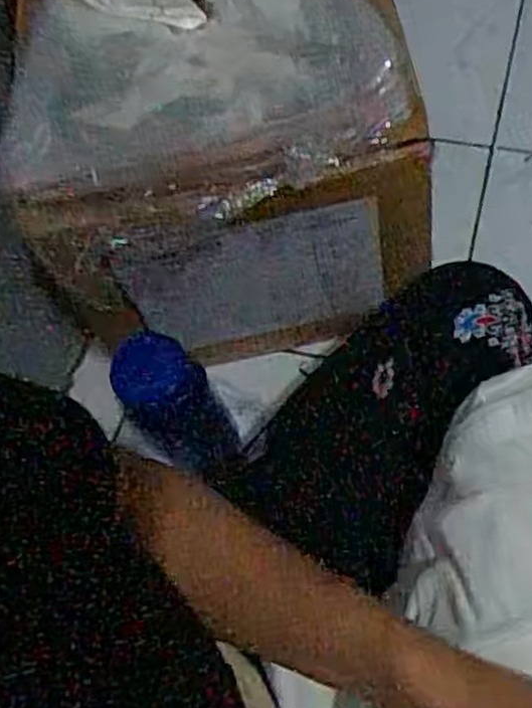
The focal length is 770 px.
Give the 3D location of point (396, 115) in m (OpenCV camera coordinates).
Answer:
(0.094, -0.173, 0.535)

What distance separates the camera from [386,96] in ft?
1.715

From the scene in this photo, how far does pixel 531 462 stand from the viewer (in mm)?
407

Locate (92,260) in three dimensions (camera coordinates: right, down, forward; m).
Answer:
(-0.129, -0.071, 0.591)

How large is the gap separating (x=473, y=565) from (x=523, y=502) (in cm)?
4.2

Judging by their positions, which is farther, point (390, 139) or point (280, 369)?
point (280, 369)

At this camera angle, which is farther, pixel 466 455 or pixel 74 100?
pixel 74 100

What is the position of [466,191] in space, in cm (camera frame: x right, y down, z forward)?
(23.9, -19.5, 88.8)

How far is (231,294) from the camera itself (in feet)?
2.204

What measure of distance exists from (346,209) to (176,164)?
0.434ft

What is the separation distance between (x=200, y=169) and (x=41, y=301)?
16.0 cm

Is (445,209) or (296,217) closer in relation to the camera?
(296,217)

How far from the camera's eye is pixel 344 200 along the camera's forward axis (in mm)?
569

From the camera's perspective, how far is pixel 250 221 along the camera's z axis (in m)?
0.571

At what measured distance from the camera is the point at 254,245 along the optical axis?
0.605 metres

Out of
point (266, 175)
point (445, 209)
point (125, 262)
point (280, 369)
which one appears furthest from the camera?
point (445, 209)

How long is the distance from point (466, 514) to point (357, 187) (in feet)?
0.841

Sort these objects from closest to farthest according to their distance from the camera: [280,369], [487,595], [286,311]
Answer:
[487,595] → [286,311] → [280,369]

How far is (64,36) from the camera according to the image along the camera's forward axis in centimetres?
60.6

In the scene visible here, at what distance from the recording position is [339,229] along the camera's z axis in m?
0.608

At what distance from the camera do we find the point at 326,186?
0.548 m

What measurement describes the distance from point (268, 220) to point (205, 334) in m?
0.187

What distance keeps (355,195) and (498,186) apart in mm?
352
